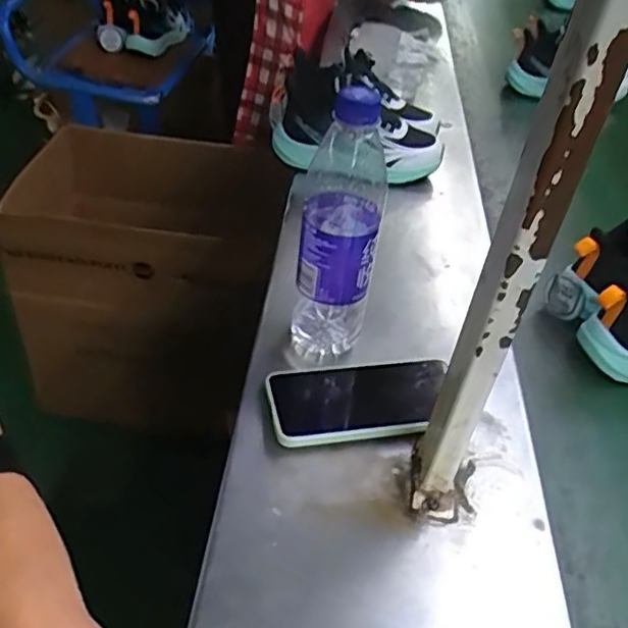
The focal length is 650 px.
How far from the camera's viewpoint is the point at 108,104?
1.472 meters

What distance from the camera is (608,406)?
0.591m

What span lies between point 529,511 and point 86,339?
938 mm

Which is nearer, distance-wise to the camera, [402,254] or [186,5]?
[402,254]

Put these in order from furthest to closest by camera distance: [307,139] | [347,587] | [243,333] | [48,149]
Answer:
[48,149], [243,333], [307,139], [347,587]

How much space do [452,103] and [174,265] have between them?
1.714ft

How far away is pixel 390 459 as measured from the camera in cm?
49.2

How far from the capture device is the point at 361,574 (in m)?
0.421

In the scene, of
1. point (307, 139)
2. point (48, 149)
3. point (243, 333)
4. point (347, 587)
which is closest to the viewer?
point (347, 587)

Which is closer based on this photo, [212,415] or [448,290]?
[448,290]

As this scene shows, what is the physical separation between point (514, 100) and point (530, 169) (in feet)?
3.058

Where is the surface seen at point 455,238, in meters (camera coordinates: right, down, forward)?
(0.165, -0.089, 0.755)

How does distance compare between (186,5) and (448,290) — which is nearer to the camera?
(448,290)

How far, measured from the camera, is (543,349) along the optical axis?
648 mm

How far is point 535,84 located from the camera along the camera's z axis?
1060 millimetres

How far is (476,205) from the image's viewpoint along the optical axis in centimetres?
78.2

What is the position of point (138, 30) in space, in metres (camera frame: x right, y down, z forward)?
(-0.355, -0.573, 1.306)

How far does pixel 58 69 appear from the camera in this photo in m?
1.271

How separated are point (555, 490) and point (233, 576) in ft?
0.857

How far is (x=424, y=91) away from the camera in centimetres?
109.1

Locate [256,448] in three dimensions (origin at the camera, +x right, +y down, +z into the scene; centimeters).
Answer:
(-4.4, 10.2, 49.3)

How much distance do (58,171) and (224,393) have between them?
0.561 metres

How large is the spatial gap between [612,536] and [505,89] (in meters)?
0.931
